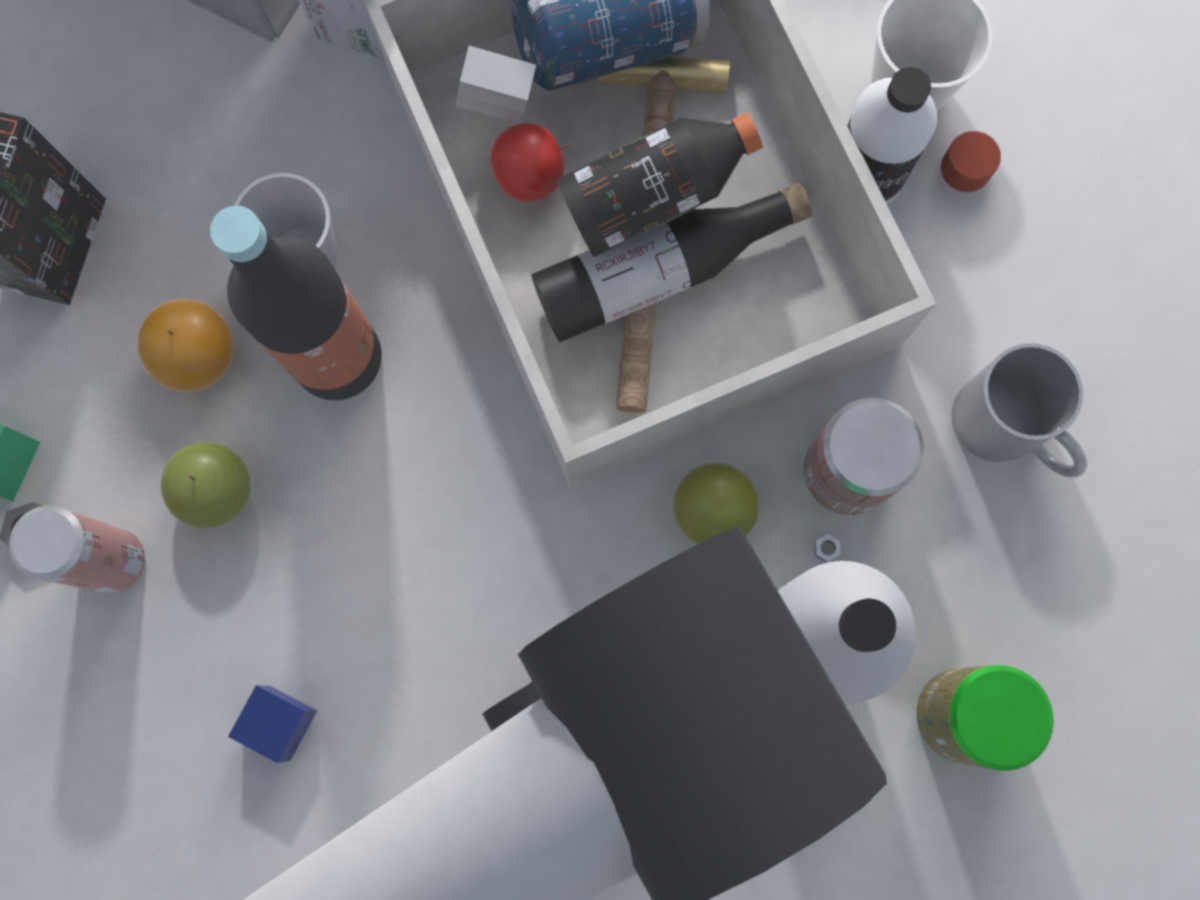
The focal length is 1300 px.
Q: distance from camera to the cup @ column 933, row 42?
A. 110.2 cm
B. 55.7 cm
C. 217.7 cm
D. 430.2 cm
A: A. 110.2 cm
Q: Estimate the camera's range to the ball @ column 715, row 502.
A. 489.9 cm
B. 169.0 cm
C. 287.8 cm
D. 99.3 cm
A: D. 99.3 cm
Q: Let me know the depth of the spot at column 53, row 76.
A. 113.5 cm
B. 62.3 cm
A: A. 113.5 cm
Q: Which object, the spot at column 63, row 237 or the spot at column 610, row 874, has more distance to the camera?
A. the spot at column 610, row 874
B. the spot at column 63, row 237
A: B. the spot at column 63, row 237
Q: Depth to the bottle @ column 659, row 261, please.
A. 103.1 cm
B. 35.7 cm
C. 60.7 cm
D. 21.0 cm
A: A. 103.1 cm
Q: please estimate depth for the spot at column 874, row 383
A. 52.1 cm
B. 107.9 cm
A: B. 107.9 cm
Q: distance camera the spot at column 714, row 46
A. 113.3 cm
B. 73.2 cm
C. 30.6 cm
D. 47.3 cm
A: A. 113.3 cm
